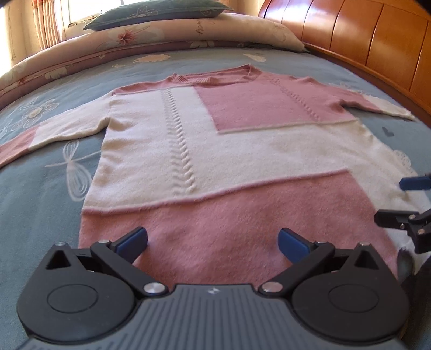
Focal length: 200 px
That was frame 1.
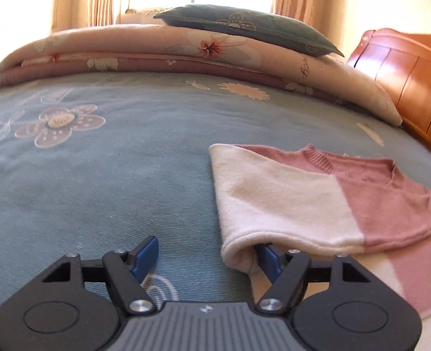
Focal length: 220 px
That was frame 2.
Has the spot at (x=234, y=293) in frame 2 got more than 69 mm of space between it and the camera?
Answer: yes
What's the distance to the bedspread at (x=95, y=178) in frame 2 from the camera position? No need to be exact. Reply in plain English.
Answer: The camera depth at the bedspread at (x=95, y=178) in frame 2 is 202 mm.
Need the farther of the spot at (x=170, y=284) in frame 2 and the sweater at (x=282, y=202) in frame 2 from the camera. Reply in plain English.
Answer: As for the spot at (x=170, y=284) in frame 2 and the sweater at (x=282, y=202) in frame 2, the farther away is the sweater at (x=282, y=202) in frame 2.
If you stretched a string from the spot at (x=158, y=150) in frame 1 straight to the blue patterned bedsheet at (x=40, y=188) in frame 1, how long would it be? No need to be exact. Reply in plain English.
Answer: In the real scene, the spot at (x=158, y=150) in frame 1 and the blue patterned bedsheet at (x=40, y=188) in frame 1 are separated by 172 mm, point to point.
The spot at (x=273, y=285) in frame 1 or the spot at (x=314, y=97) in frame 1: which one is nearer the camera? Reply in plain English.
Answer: Comparing how far the spot at (x=273, y=285) in frame 1 and the spot at (x=314, y=97) in frame 1 are from the camera, the nearer is the spot at (x=273, y=285) in frame 1.
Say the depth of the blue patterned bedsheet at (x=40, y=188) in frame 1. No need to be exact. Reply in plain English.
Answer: Seen from the camera, the blue patterned bedsheet at (x=40, y=188) in frame 1 lies at a depth of 189 mm.
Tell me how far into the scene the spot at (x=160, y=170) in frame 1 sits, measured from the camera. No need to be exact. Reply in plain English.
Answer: The z-distance from the camera to the spot at (x=160, y=170) in frame 1 is 205 mm.
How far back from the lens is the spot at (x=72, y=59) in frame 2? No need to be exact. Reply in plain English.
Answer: The photo places the spot at (x=72, y=59) in frame 2 at a depth of 627 mm.
